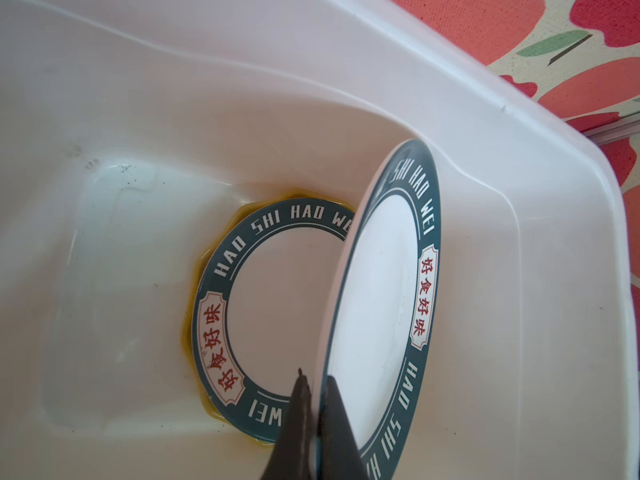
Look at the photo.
<question>From this vantage point, how far off is pixel column 2, row 122?
A) 0.231 metres B) 0.491 metres C) 0.109 metres D) 0.051 metres</question>
<answer>C)</answer>
<question>whats closer to the camera pixel column 108, row 78 or pixel column 154, row 230
A) pixel column 108, row 78 B) pixel column 154, row 230</question>
<answer>A)</answer>
<question>Tell me the distance from the viewpoint to pixel column 183, row 185.
A) 0.654 metres B) 0.375 metres C) 0.215 metres</question>
<answer>C)</answer>
